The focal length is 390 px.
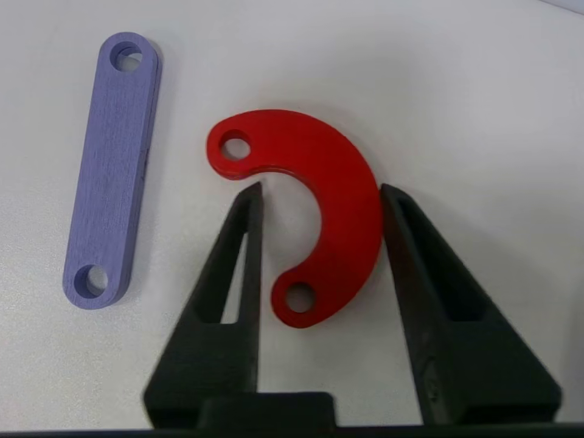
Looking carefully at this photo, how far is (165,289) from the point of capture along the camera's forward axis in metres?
0.125

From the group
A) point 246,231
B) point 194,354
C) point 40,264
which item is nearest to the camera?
point 194,354

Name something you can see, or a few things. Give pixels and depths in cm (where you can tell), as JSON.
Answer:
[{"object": "red half-ring", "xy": [343, 207]}, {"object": "purple strip", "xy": [112, 171], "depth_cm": 12.1}]

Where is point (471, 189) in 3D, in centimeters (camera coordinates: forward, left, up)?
(12.8, -5.9, 1.0)

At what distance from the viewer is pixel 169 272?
0.413ft

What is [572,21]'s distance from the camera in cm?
13.3

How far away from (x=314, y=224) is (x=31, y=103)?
105mm

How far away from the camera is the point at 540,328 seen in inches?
4.84

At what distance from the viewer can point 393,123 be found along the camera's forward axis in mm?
130

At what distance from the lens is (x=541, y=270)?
12.5 centimetres

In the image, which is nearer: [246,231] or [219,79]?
[246,231]

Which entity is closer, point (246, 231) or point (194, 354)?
point (194, 354)

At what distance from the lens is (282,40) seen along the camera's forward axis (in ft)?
0.439

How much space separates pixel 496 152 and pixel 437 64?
0.036 m

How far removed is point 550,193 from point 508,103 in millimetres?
33

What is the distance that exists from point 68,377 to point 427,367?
10.9cm

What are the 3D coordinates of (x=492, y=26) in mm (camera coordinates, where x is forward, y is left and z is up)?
(134, -69, 66)

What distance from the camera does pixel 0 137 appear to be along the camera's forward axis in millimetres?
131
